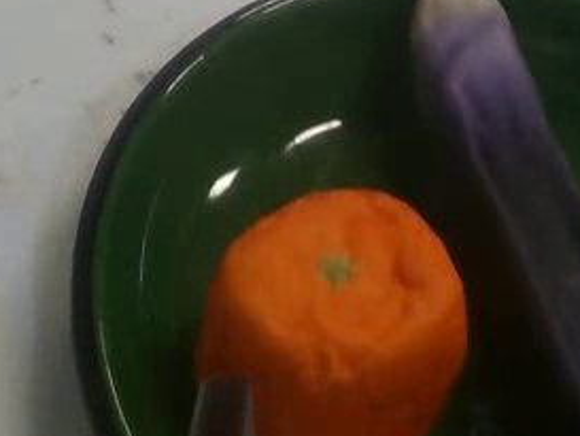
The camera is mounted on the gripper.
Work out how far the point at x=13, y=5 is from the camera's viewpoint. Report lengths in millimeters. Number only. 384
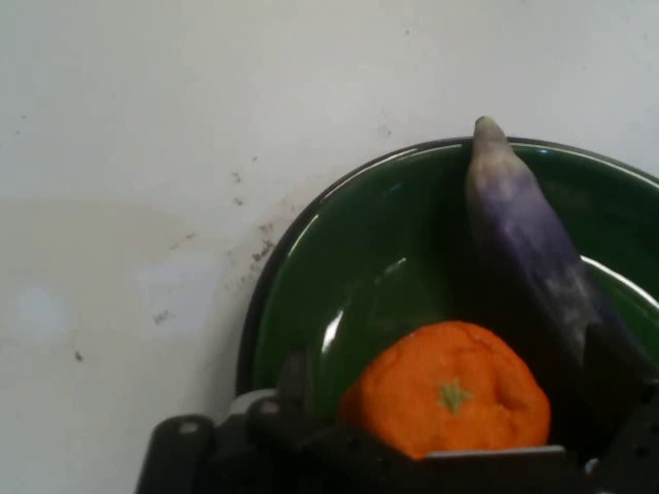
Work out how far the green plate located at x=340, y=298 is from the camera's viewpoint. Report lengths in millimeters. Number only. 235
